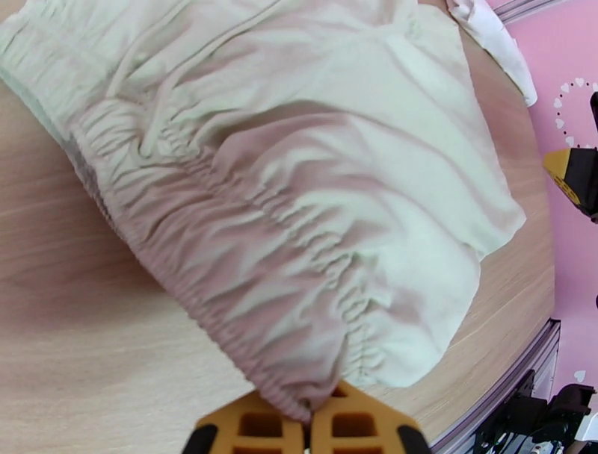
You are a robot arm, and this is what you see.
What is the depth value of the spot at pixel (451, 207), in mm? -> 252 mm.
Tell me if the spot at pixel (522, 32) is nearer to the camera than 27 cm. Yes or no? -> No.
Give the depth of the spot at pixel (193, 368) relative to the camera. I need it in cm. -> 15.8 cm.
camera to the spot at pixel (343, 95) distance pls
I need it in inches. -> 8.5 in.
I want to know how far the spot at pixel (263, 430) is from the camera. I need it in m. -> 0.071 m.
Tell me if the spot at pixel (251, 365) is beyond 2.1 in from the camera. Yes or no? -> Yes.
